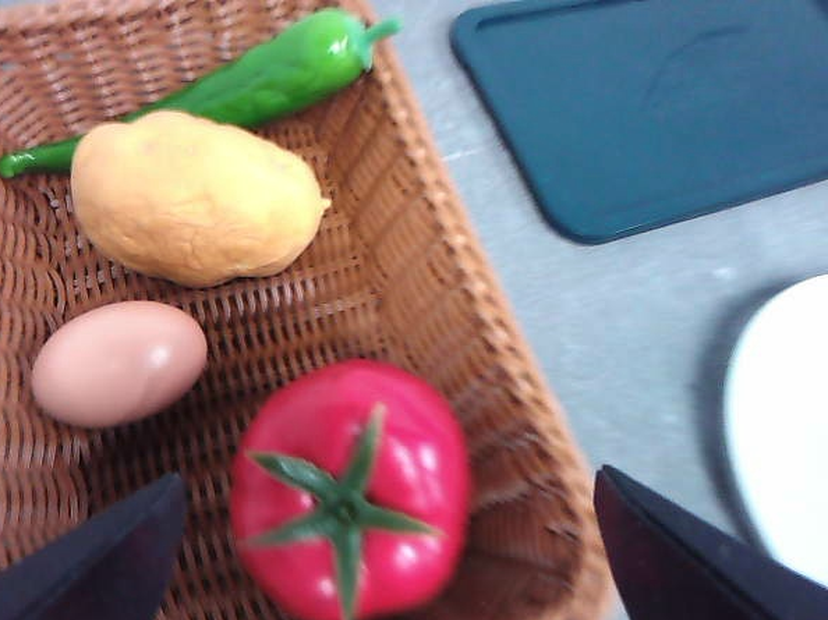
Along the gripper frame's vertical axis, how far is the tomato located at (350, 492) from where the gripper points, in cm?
down by 3.4 cm
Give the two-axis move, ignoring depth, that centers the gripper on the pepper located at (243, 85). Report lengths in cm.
left by 6.5 cm, up by 7.6 cm
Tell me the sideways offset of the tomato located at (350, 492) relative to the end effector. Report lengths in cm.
left by 1.3 cm
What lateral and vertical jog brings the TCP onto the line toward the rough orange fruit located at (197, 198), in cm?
left by 7.2 cm, up by 3.7 cm
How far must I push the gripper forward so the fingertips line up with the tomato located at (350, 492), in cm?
4.8 cm
